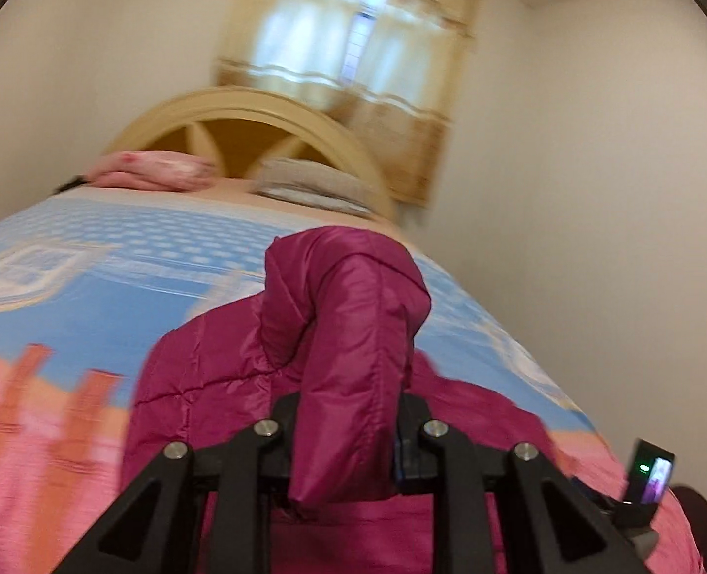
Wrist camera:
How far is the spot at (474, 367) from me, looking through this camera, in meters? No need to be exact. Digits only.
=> 0.55
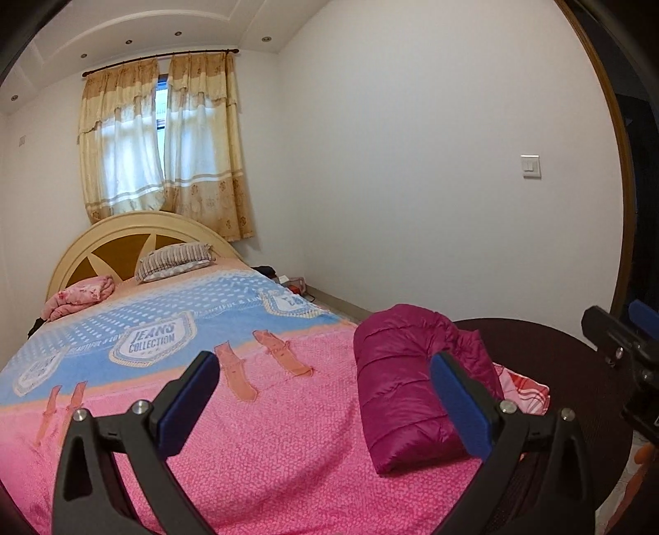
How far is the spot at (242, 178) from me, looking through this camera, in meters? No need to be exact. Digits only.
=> 2.00
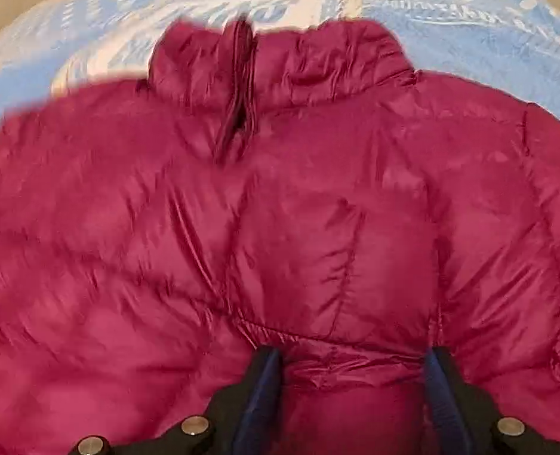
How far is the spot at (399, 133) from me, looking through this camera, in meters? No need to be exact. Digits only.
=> 0.18
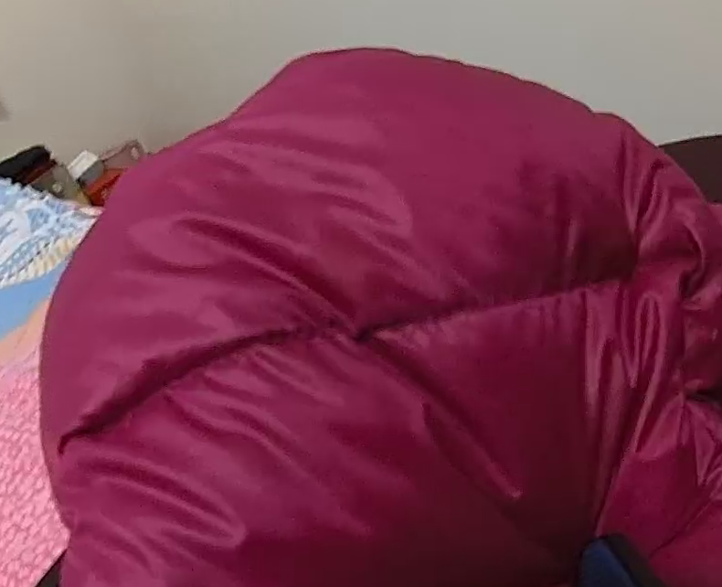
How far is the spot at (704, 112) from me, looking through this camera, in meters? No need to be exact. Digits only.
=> 0.90
